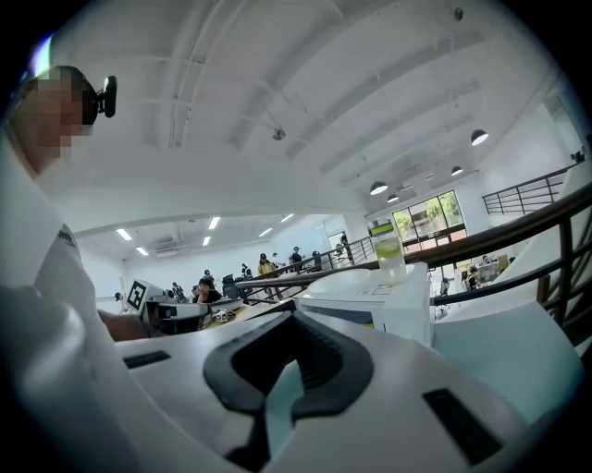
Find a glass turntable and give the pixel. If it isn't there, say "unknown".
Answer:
unknown
Quick one: depth of the bottle? No need to be exact. Say it as you would aloud. If it isn't there, say "unknown".
Answer:
One foot.
